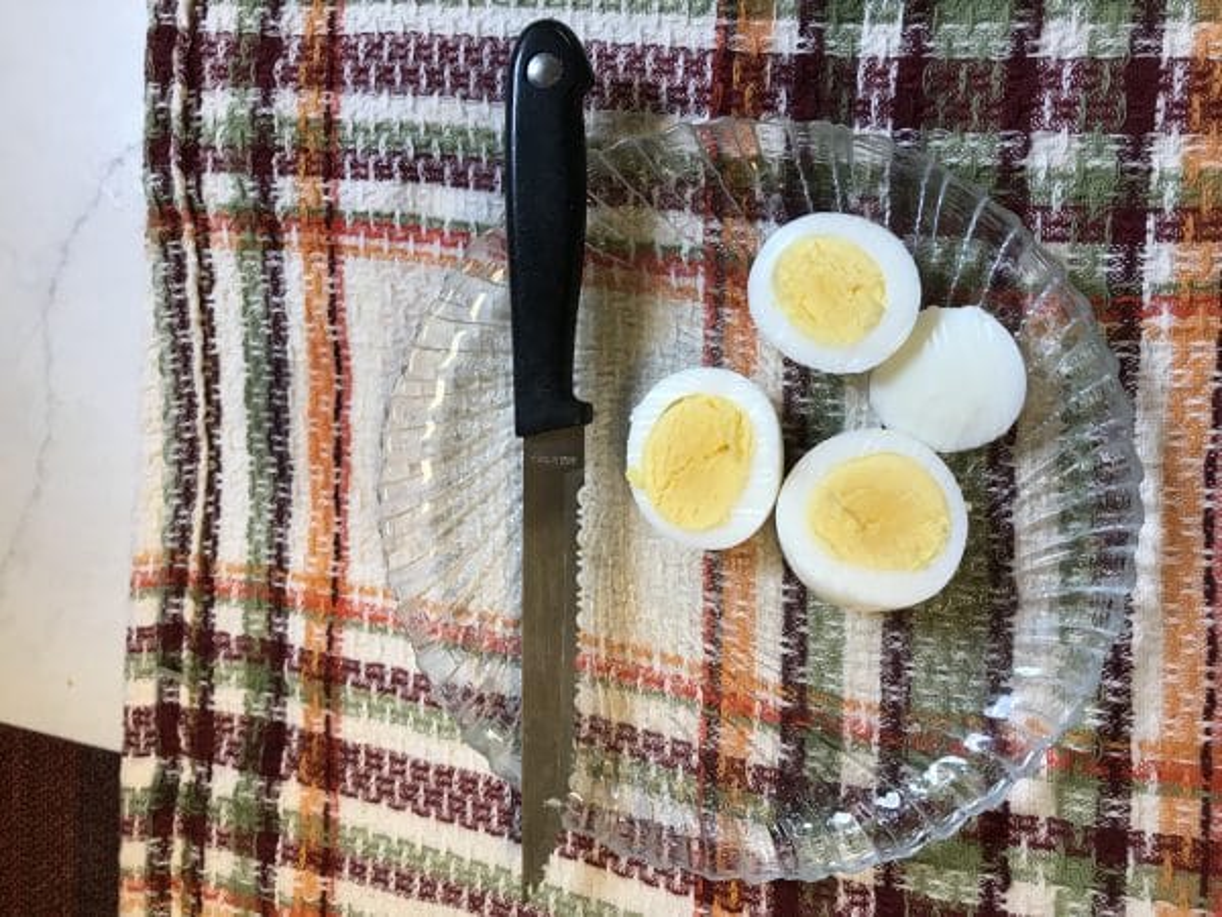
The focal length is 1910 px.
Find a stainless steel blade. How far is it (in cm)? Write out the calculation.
Location: (546, 638)
Opposite edges: (526, 895), (554, 430)
Size in the image = sqrt((554 - 526)^2 + (895 - 430)^2) = 466 px
Actual size: about 11.7 cm
Distance = focal length * actual size / size in the image = 1910 * 11.7 / 466 = 48.0 cm
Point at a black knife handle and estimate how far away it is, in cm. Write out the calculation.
Location: (546, 221)
Opposite edges: (538, 433), (546, 21)
Size in the image = sqrt((546 - 538)^2 + (433 - 21)^2) = 412 px
Actual size: about 9.9 cm
Distance = focal length * actual size / size in the image = 1910 * 9.9 / 412 = 45.9 cm
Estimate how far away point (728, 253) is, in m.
0.482
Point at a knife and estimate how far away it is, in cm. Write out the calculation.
Location: (548, 400)
Opposite edges: (524, 895), (548, 21)
Size in the image = sqrt((548 - 524)^2 + (895 - 21)^2) = 874 px
Actual size: about 21.2 cm
Distance = focal length * actual size / size in the image = 1910 * 21.2 / 874 = 46.3 cm
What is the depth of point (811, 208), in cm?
47.6
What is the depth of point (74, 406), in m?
0.528
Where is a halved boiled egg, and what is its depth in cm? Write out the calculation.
Location: (872, 520)
Opposite edges: (781, 496), (964, 545)
Size in the image = sqrt((964 - 781)^2 + (545 - 496)^2) = 189 px
Actual size: about 4.6 cm
Distance = focal length * actual size / size in the image = 1910 * 4.6 / 189 = 46.5 cm
